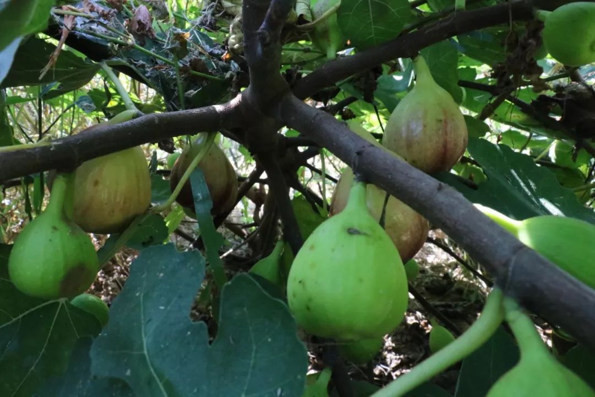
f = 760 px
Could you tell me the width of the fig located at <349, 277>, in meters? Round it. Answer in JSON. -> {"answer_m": 0.05}
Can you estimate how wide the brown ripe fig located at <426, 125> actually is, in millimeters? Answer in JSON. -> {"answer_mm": 50}
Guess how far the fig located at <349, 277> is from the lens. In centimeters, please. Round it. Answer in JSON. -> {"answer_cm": 32}
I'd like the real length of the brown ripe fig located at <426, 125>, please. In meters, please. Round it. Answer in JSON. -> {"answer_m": 0.07}
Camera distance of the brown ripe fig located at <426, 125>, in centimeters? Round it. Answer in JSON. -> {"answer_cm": 47}
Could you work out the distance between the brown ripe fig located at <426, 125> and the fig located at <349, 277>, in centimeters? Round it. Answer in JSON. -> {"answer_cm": 18}
